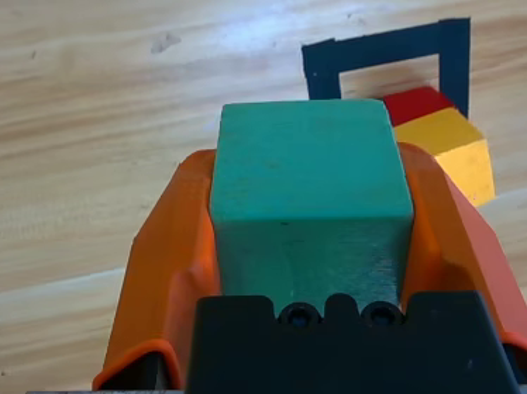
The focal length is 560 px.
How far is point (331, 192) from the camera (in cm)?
11.1
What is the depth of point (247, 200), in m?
0.109
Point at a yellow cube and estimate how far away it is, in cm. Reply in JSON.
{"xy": [444, 132], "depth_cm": 28.5}
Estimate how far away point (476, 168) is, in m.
0.279
